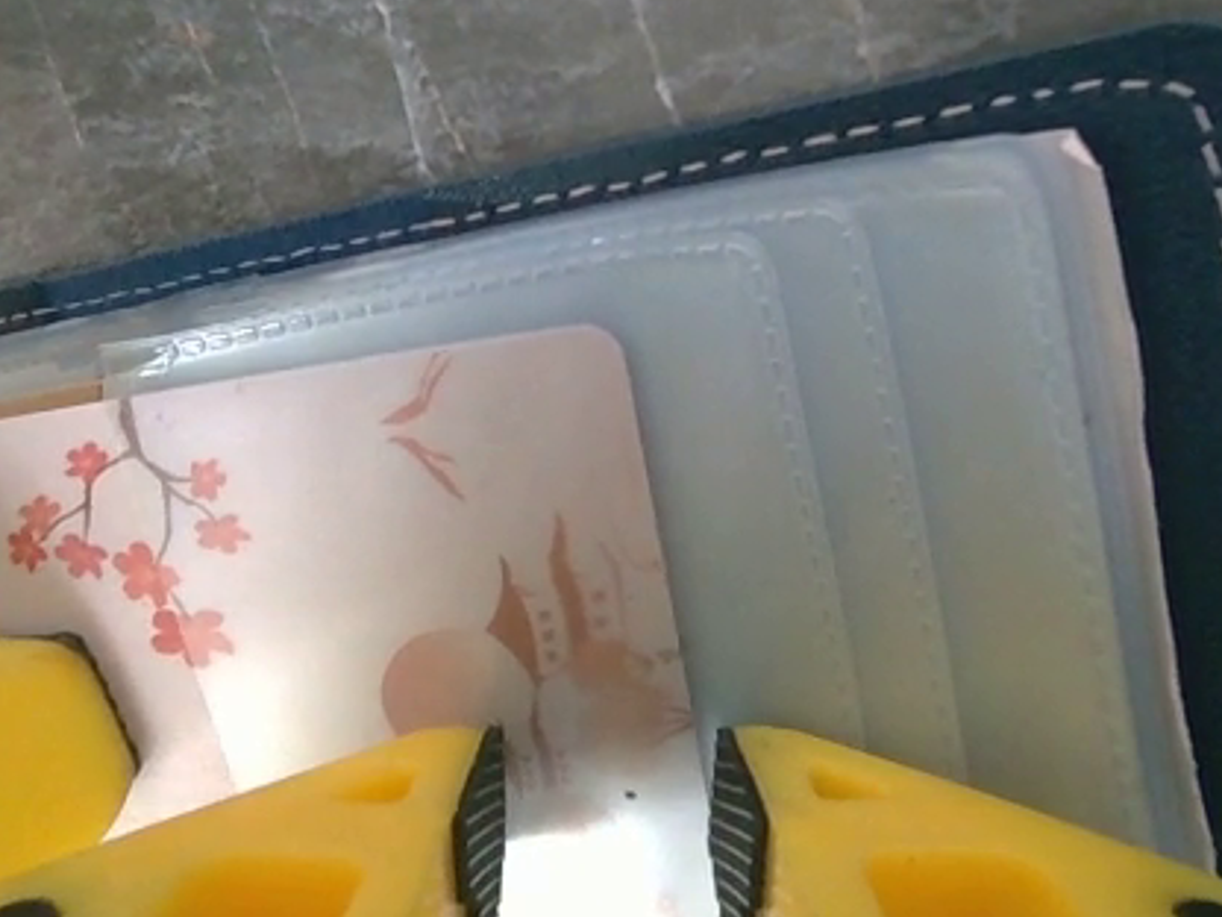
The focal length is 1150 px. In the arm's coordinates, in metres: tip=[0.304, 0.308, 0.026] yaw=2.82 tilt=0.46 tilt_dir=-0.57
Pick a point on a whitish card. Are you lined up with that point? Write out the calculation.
Whitish card: pixel (362, 530)
Spot straight below the gripper: (612, 775)
Offset right in the image ≈ -0.017 m
Offset up in the image ≈ 0.021 m
Image right, in the arm's axes = (cos(yaw), sin(yaw)) = (cos(2.82), sin(2.82)) = (-0.949, 0.316)
Image up, in the arm's axes = (-sin(yaw), cos(yaw)) = (-0.316, -0.949)
Move = offset right × image right + offset up × image up = -0.017 × (-0.949, 0.316) + 0.021 × (-0.316, -0.949) = (0.009, -0.025) m
Goal = tip + move = (0.304, 0.308) + (0.009, -0.025) = (0.313, 0.283) m
Distance to move = √(0.009² + (-0.025)²) = 0.027 m
Lined up (within 0.02 m)? 0.027 ≥ 0.02, so no
